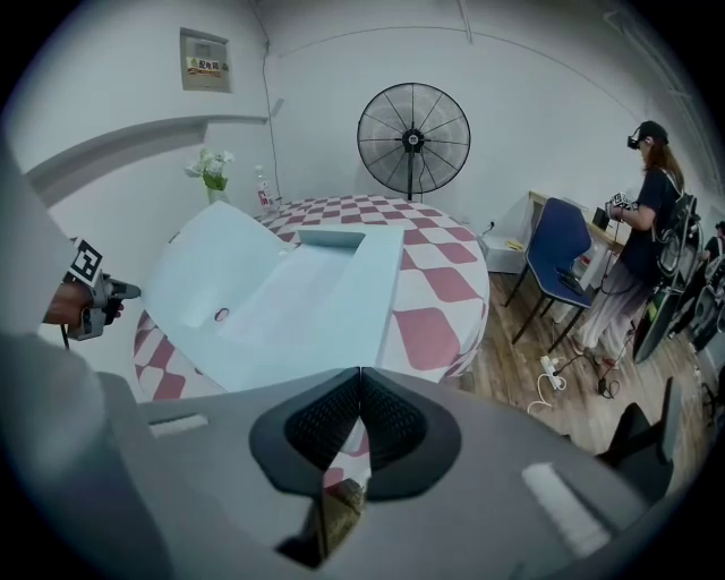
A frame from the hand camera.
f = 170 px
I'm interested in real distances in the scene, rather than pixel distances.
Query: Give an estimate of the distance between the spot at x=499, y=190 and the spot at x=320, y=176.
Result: ~1.631 meters
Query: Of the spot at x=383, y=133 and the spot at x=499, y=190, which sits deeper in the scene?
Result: The spot at x=499, y=190 is deeper.
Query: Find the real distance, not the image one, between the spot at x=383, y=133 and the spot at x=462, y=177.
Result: About 0.759 meters, straight-line.
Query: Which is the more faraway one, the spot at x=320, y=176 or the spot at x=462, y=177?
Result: The spot at x=320, y=176 is the more distant one.
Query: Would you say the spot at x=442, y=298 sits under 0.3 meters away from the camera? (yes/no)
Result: Yes
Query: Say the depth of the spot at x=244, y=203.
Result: Maybe 1.176 meters.
